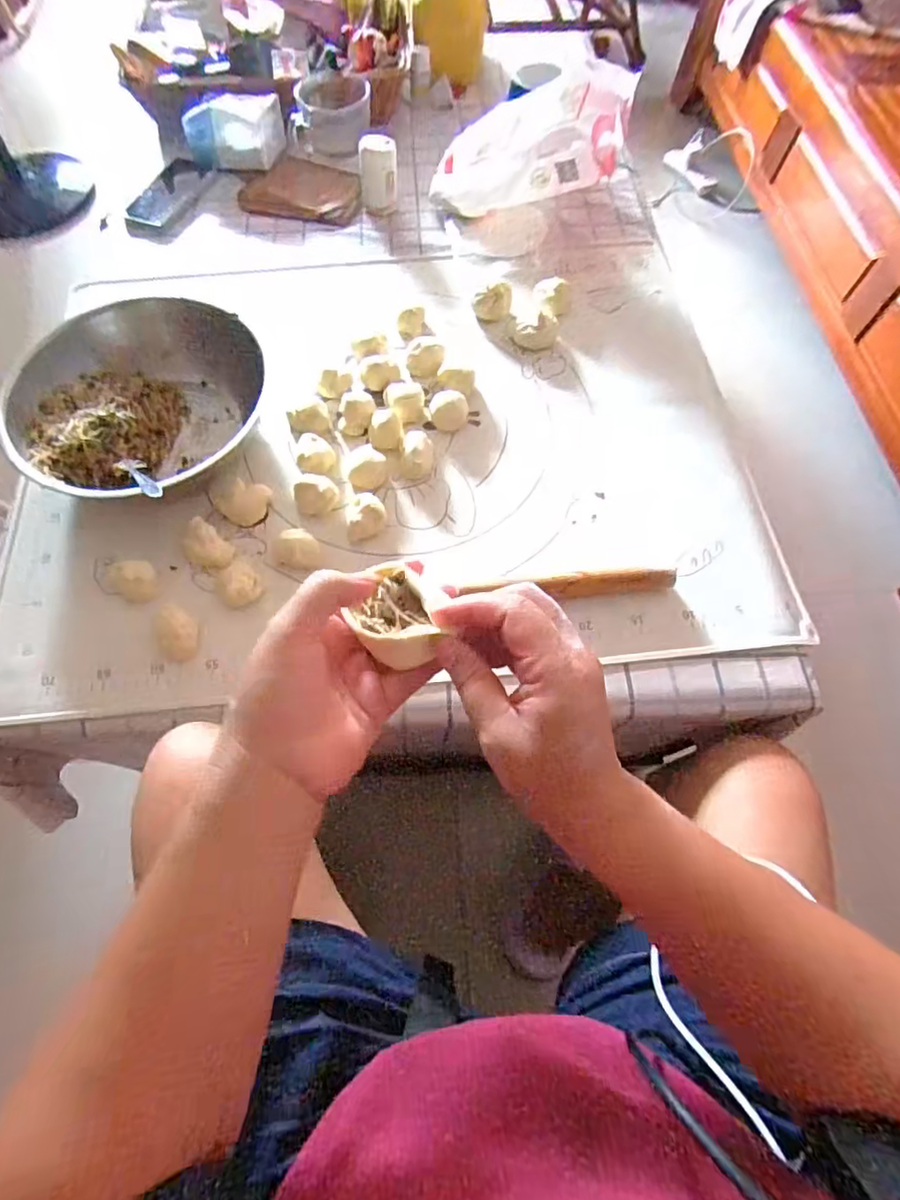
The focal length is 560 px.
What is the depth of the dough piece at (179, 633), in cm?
50.7
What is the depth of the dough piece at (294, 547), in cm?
55.0
